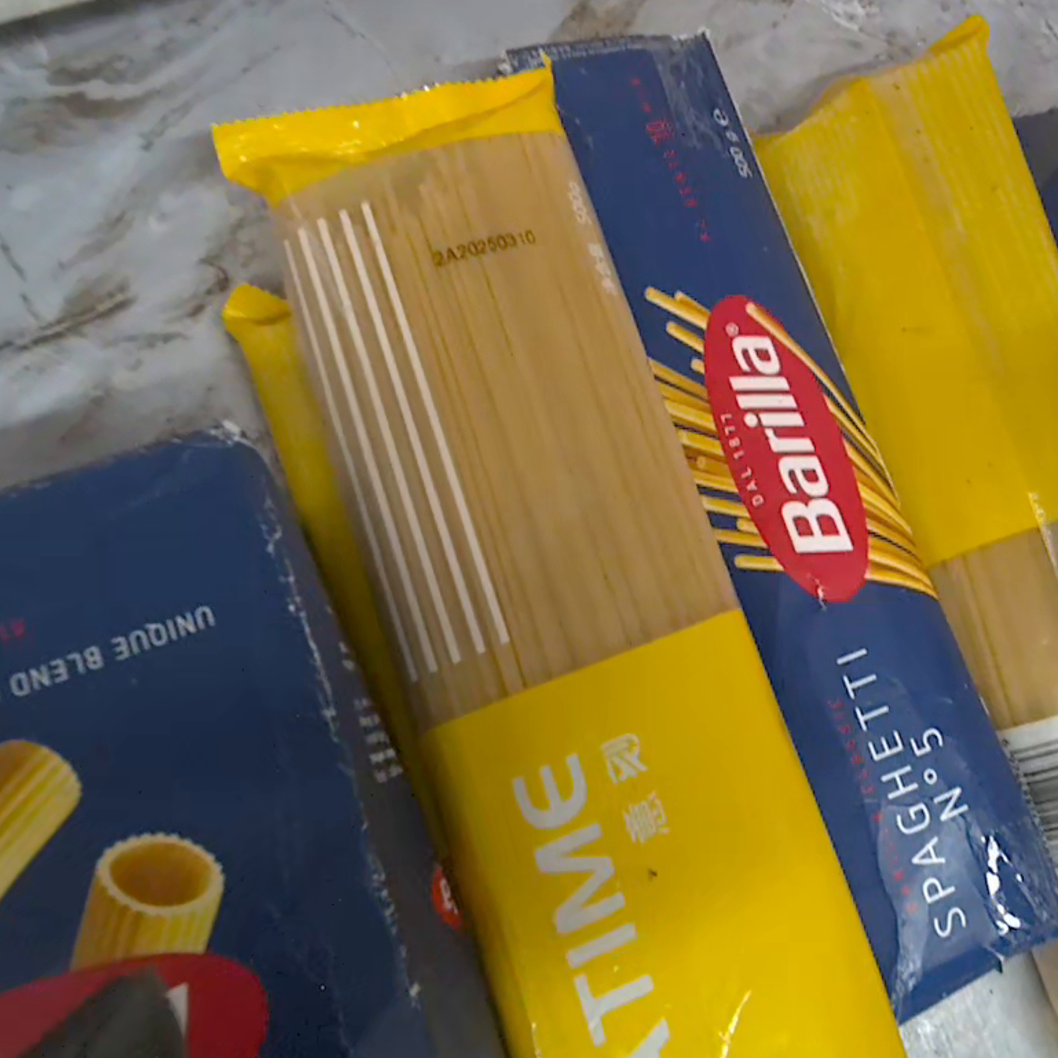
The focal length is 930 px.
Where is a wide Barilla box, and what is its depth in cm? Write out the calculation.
Location: (918, 793)
Edge pixels: (611, 40), (988, 972)
Size in pixels = √((988 − 611)² + (972 − 40)²) = 1005 px
True size ≈ 26.0 cm
Depth = focal length × true size / size in pixels = 930 × 26.0 / 1005 = 24.1 cm
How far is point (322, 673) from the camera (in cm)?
17.6
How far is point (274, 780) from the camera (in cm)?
17.0
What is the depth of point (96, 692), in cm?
16.7
